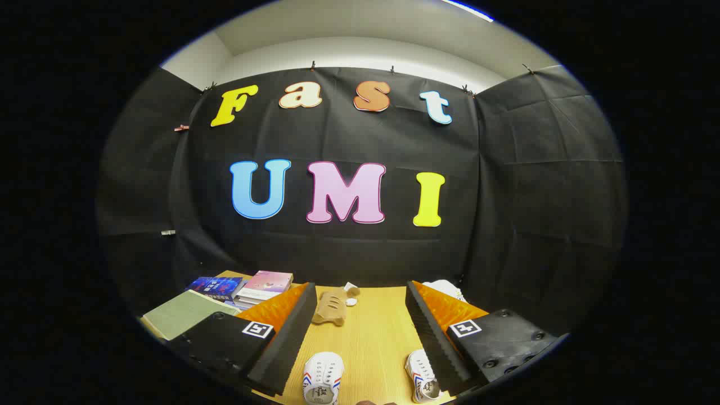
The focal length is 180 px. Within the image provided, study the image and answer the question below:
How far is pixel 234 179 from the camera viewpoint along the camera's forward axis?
764 mm

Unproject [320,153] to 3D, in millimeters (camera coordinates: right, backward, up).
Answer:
(-212, -821, 308)

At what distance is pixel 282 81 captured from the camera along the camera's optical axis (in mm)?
767

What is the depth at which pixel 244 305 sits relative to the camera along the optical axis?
1.431 feet

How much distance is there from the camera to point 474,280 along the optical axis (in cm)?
88.2

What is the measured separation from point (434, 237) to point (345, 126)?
31.13 inches

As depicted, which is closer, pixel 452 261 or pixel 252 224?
pixel 252 224

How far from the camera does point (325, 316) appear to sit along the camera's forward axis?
47.2 centimetres

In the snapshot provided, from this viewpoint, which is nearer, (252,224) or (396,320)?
(396,320)

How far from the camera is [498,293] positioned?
694mm

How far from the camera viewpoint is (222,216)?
76.9 cm

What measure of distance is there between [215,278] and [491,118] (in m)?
1.777

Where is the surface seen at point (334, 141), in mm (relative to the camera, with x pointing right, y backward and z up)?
(-148, -826, 378)

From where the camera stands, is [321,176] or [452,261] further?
[452,261]

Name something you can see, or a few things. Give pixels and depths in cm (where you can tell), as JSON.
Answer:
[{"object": "green book", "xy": [183, 319]}, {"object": "wooden table", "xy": [371, 338], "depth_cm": 41.4}, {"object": "tan plush toy", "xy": [333, 309], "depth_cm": 50.2}]

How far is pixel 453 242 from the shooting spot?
0.923 metres

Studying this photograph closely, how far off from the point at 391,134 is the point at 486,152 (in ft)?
1.939

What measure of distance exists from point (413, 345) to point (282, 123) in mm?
1177
